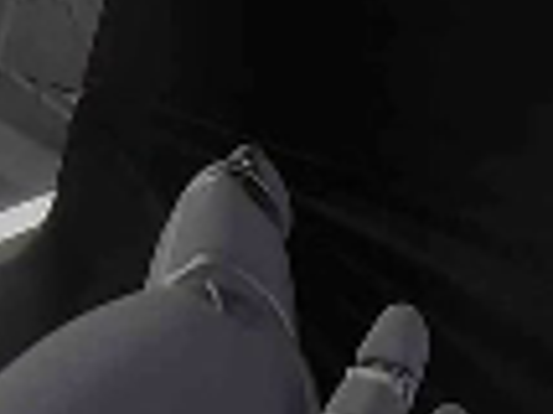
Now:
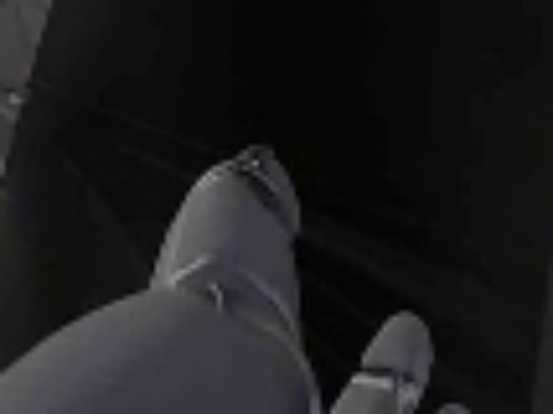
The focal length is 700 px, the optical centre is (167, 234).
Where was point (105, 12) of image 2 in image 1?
[160, 10]
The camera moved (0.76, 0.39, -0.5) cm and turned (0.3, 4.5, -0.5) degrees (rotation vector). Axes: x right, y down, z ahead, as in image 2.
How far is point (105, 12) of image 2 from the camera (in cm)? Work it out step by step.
In image 1: (160, 10)
Lens distortion: too large to triangulate
Depth by eye ≈ 155.0 cm
